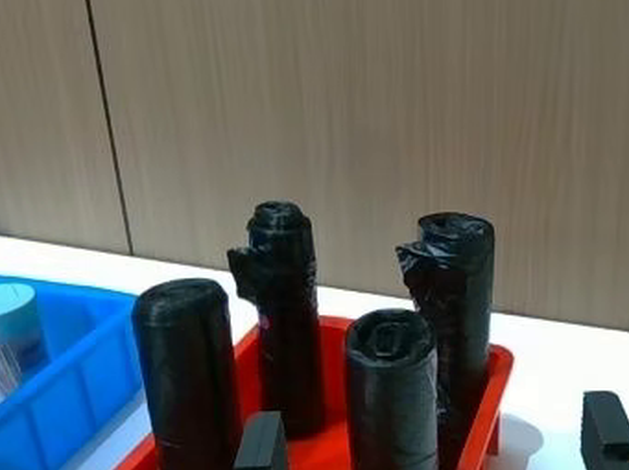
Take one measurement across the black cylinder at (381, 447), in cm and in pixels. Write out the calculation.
True size ≈ 3.8 cm
Edges: (351, 447), (436, 447)
Size in the image = 436 - 351 = 85 px
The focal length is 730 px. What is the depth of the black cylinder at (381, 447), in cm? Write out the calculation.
Distance from the camera = focal length · true size / size in the image = 730 · 3.8 / 85 = 32.6 cm
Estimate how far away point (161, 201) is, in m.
0.73
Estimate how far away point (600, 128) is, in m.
0.57
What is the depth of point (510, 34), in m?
0.57
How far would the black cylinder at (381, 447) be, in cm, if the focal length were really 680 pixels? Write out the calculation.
Distance from the camera = focal length · true size / size in the image = 680 · 3.8 / 85 = 30.4 cm
